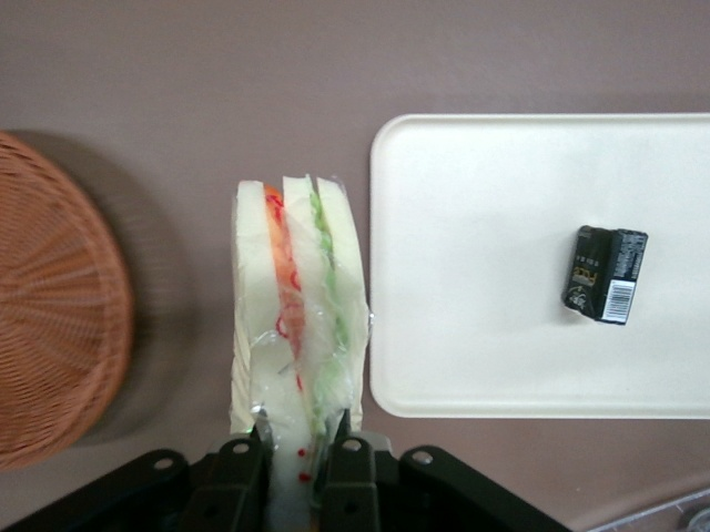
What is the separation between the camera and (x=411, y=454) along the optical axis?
4.50 inches

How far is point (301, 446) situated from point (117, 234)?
0.334m

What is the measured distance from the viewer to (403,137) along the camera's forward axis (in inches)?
14.12

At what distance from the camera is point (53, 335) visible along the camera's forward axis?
384 millimetres

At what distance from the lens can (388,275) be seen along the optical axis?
0.379 metres

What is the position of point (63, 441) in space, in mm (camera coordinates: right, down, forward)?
(-245, 142, 356)

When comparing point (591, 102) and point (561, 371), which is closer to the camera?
point (591, 102)

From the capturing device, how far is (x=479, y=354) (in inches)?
15.39

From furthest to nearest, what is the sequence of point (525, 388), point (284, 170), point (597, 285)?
1. point (525, 388)
2. point (284, 170)
3. point (597, 285)

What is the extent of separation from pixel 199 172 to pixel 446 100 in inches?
8.62

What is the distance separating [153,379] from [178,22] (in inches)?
12.38

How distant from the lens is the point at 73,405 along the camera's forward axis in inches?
14.68

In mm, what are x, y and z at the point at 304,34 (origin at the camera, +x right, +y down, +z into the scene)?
(-44, -194, 351)

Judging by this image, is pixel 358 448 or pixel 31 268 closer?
pixel 358 448

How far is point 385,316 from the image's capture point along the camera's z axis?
1.263ft

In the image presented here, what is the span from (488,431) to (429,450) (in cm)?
32.8

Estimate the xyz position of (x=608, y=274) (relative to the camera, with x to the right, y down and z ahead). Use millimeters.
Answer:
(191, 2, 327)

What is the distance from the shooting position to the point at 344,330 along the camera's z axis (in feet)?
0.476

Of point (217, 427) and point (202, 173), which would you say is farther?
point (217, 427)

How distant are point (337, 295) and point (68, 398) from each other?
1.187 ft

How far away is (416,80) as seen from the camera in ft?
1.162

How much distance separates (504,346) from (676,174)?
0.669ft

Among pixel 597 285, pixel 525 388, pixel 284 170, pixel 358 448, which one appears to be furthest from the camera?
pixel 525 388
